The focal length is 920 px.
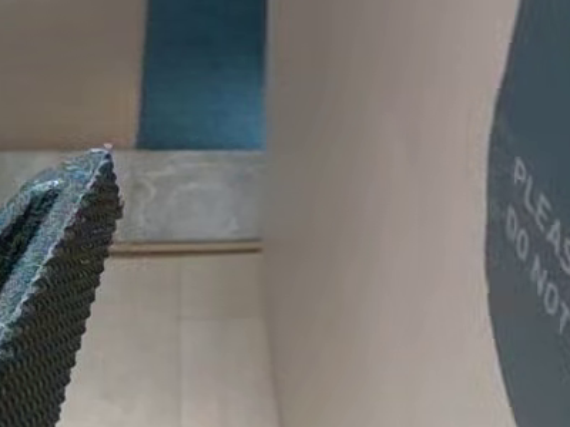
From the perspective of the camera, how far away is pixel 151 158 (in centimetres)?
152.1

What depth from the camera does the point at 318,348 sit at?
2.639 ft

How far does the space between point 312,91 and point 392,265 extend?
0.283m

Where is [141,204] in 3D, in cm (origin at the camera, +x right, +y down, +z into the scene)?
(-21.6, -1.3, 144.2)

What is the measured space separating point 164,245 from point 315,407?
1.928ft

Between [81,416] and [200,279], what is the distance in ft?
0.873

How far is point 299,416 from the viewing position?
97.0 centimetres

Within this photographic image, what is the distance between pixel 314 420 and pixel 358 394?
0.751 feet

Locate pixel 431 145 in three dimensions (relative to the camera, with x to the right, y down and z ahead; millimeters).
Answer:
(68, -31, 420)

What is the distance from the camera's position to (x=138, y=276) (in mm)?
1347

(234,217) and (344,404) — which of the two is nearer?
(344,404)

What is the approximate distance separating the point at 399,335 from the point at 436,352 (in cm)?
7.2

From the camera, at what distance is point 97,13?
6.148 ft

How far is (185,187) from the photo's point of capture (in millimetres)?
1471

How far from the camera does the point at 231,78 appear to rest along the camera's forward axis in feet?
5.624

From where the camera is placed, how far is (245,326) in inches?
50.44

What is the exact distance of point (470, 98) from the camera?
1.183 feet

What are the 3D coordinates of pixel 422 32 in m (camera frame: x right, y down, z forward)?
(0.064, -0.084, 0.425)

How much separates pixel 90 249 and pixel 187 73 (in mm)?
1641
